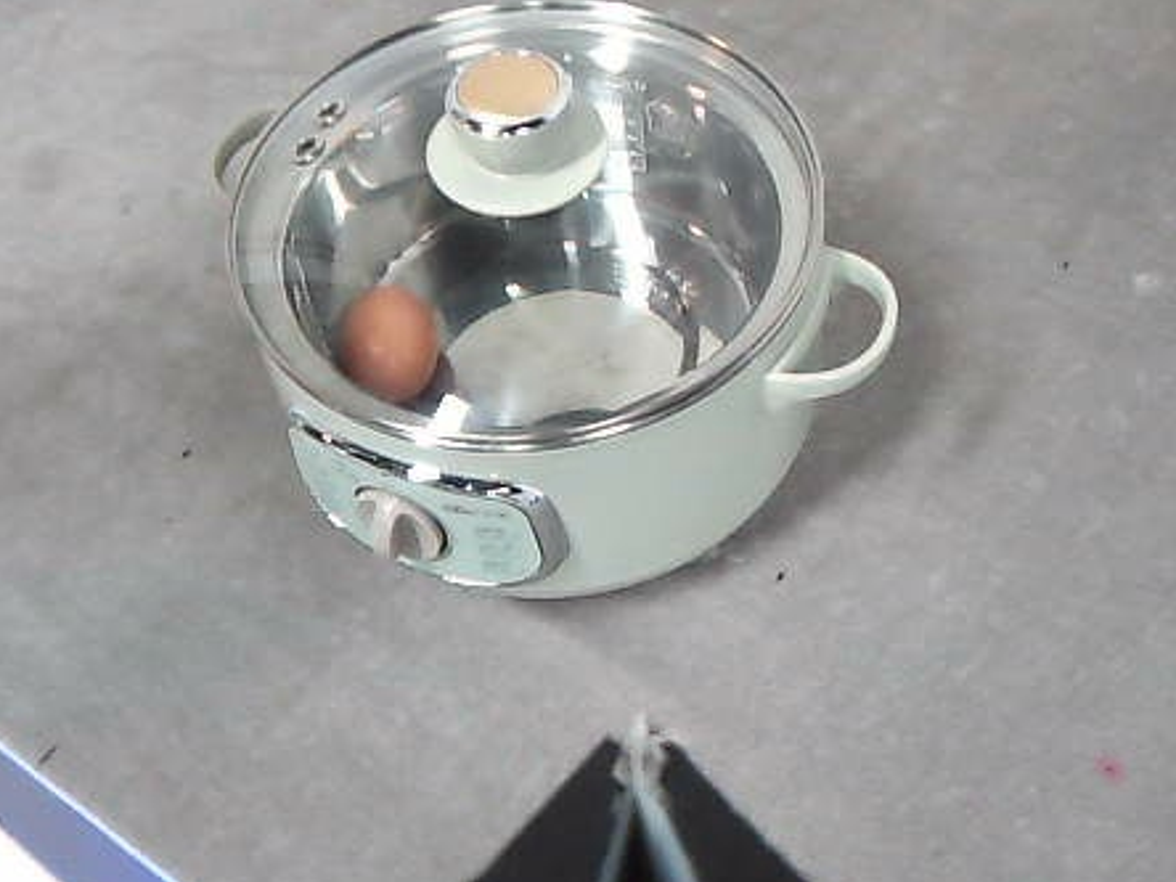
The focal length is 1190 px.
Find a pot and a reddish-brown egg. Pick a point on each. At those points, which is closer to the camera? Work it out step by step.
Pot: at (536, 300), depth ≈ 58.5 cm
Reddish-brown egg: at (393, 340), depth ≈ 51.0 cm
Compare the depths: 51.0 < 58.5
Closer to the camera: reddish-brown egg
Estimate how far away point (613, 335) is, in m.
0.576
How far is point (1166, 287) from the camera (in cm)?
60.9
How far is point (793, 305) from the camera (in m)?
0.445
